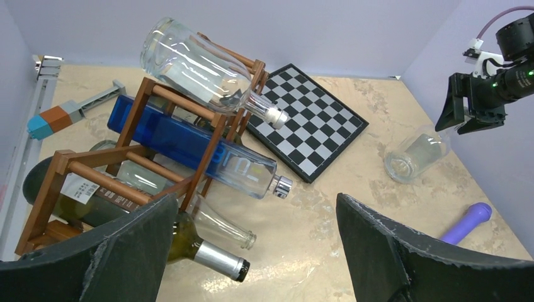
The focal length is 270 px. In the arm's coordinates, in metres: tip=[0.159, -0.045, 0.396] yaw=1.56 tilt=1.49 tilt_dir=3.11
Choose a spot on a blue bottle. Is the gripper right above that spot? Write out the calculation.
Blue bottle: pixel (240, 167)
Going straight down, the gripper lands: below the image
Error right in the image ≈ 0.018 m
Error up in the image ≈ 0.172 m
Image right, in the arm's axes = (cos(yaw), sin(yaw)) = (cos(1.56), sin(1.56)) = (0.011, 1.000)
Image up, in the arm's axes = (-sin(yaw), cos(yaw)) = (-1.000, 0.011)
Move = error right × image right + error up × image up = 0.018 × (0.011, 1.000) + 0.172 × (-1.000, 0.011) = (-0.172, 0.020) m
Goal = tip + move = (0.159, -0.045) + (-0.172, 0.020) = (-0.013, -0.025) m
Length of the move = √((-0.172)² + 0.020²) = 0.173 m
Lined up (within 0.02 m)? 0.173 ≥ 0.02, so no
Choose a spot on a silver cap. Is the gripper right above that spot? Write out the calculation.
Silver cap: pixel (284, 184)
Going straight down, the gripper lands: below the image
Error right in the image ≈ 0.091 m
Error up in the image ≈ 0.155 m
Image right, in the arm's axes = (cos(yaw), sin(yaw)) = (cos(1.56), sin(1.56)) = (0.011, 1.000)
Image up, in the arm's axes = (-sin(yaw), cos(yaw)) = (-1.000, 0.011)
Move = error right × image right + error up × image up = 0.091 × (0.011, 1.000) + 0.155 × (-1.000, 0.011) = (-0.154, 0.093) m
Goal = tip + move = (0.159, -0.045) + (-0.154, 0.093) = (0.005, 0.048) m
Length of the move = √((-0.154)² + 0.093²) = 0.180 m
Lined up (within 0.02 m)? 0.180 ≥ 0.02, so no
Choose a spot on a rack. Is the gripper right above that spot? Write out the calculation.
Rack: pixel (43, 233)
Going straight down, the gripper lands: below the image
Error right in the image ≈ -0.201 m
Error up in the image ≈ 0.044 m
Image right, in the arm's axes = (cos(yaw), sin(yaw)) = (cos(1.56), sin(1.56)) = (0.011, 1.000)
Image up, in the arm's axes = (-sin(yaw), cos(yaw)) = (-1.000, 0.011)
Move = error right × image right + error up × image up = -0.201 × (0.011, 1.000) + 0.044 × (-1.000, 0.011) = (-0.046, -0.201) m
Goal = tip + move = (0.159, -0.045) + (-0.046, -0.201) = (0.113, -0.246) m
Length of the move = √((-0.046)² + (-0.201)²) = 0.206 m
Lined up (within 0.02 m)? 0.206 ≥ 0.02, so no
